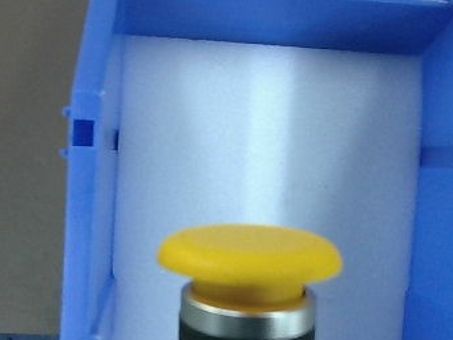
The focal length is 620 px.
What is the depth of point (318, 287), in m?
0.360
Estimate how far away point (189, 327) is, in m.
0.142
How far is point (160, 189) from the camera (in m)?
0.351
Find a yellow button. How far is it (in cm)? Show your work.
Pixel: (246, 267)
Edges: (165, 267), (342, 267)
Size in pixels = 342 - 165 = 177 px
Real size ≈ 4.3 cm
Distance = focal length * real size / size in pixels = 620 * 4.3 / 177 = 15.1 cm
